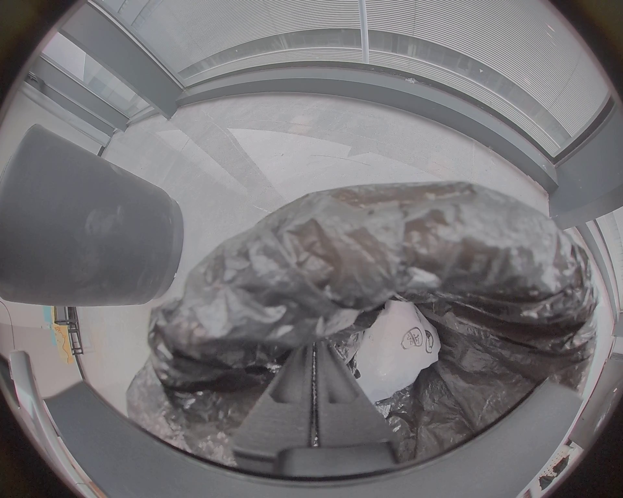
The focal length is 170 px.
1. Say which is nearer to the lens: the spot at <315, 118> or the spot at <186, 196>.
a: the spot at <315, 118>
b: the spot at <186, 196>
a
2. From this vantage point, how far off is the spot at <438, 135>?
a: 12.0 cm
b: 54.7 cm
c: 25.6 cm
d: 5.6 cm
c
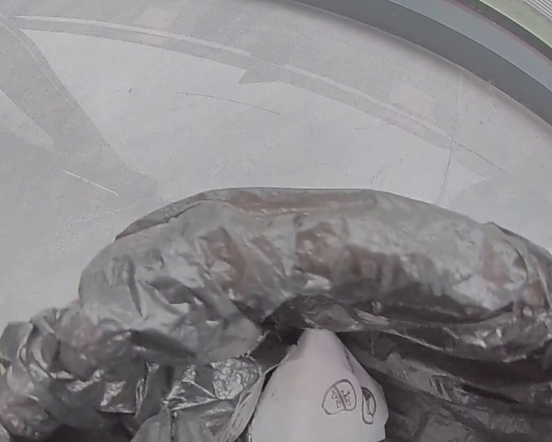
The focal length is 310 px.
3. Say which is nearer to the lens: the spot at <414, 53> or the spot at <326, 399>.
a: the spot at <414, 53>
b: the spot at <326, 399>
b
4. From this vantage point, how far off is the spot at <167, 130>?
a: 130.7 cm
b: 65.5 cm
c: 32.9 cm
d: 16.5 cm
c
